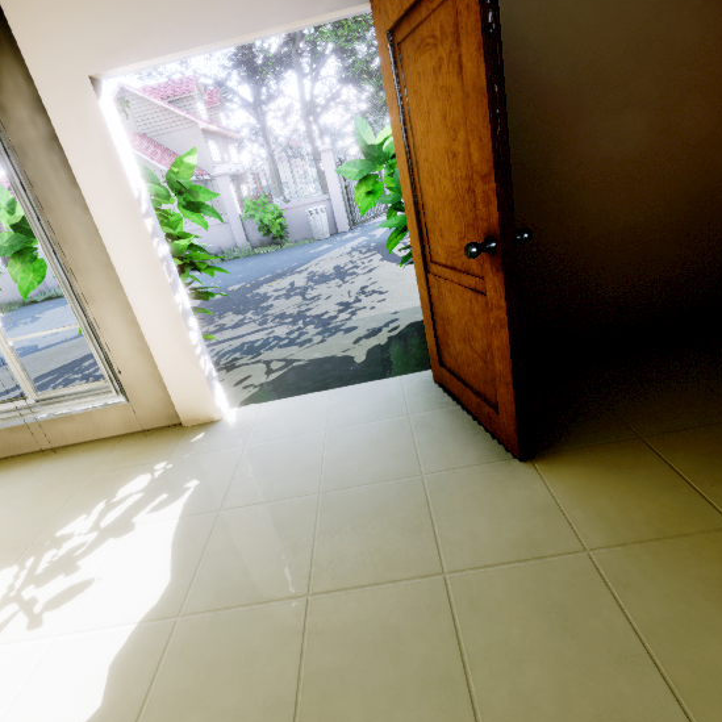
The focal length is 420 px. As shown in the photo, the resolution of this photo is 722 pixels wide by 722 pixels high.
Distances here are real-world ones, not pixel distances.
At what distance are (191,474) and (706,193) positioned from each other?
338 centimetres

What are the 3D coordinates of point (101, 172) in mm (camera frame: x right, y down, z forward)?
(-1436, -1044, 2265)

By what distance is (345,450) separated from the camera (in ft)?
7.62

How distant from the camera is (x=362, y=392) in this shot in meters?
2.86

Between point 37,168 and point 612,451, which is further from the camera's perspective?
point 37,168

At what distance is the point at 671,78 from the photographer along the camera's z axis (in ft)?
7.06

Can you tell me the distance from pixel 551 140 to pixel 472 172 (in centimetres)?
102

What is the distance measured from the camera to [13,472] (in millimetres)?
2882

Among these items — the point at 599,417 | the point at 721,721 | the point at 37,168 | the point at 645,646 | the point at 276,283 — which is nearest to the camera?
the point at 721,721

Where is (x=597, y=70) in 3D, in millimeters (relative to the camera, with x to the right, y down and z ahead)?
(1240, -1525, 2132)

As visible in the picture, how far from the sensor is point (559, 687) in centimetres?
118

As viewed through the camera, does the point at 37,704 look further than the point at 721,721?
Yes

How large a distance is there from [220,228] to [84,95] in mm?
11978

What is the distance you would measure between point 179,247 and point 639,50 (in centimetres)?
326

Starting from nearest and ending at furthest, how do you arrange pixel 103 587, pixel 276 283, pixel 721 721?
pixel 721 721 < pixel 103 587 < pixel 276 283

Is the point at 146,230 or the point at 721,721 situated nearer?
the point at 721,721

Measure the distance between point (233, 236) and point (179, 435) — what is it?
11.9m

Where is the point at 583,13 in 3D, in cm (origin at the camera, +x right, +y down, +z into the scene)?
(112, -174, 203)

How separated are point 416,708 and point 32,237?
154 inches

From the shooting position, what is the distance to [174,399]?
2.87 metres

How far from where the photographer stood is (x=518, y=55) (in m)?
2.10

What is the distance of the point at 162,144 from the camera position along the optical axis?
27001 millimetres

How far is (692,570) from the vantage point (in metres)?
1.38
